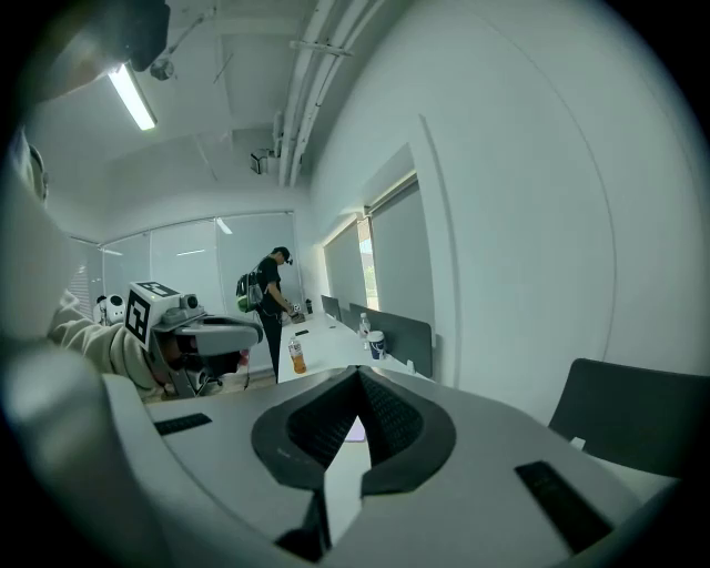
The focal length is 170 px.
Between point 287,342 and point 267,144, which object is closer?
point 287,342

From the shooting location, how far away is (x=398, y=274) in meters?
1.086

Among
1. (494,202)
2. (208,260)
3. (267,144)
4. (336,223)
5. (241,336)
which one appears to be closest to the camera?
(241,336)

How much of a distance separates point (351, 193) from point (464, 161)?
2.834ft

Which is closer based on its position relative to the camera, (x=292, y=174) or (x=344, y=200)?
(x=344, y=200)

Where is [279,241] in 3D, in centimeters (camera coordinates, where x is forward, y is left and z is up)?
(232.6, 120.3, 65.0)

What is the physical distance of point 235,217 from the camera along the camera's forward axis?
2.035 m

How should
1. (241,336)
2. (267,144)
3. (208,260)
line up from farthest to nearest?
(267,144) > (208,260) > (241,336)

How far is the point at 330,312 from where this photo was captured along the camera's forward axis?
1.938 m

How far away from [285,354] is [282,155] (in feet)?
7.138

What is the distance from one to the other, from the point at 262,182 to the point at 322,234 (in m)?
1.459

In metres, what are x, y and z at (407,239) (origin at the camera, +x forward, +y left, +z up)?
(0.964, -0.289, 0.274)

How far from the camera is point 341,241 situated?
1856 mm

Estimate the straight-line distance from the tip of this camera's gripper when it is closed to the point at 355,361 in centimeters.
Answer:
82.2

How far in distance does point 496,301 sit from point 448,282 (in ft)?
0.563

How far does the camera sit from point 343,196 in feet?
4.200

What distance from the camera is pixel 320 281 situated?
101.09 inches

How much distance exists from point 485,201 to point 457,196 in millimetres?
104

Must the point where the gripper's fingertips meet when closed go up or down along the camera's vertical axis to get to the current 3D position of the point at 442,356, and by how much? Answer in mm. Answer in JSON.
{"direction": "down", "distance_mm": 237}

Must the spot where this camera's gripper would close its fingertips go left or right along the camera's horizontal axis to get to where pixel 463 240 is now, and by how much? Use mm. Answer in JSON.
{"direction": "right", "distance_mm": 354}

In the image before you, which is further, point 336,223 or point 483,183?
point 336,223

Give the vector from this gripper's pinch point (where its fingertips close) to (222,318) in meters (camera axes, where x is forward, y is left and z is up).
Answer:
(0.093, 0.190, 0.004)

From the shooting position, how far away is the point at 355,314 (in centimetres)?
119.1

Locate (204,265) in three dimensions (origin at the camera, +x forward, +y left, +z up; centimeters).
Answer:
(184.4, 216.1, 26.6)

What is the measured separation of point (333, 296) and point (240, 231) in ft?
5.521

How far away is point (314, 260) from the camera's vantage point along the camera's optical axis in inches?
99.84

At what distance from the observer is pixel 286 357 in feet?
3.209
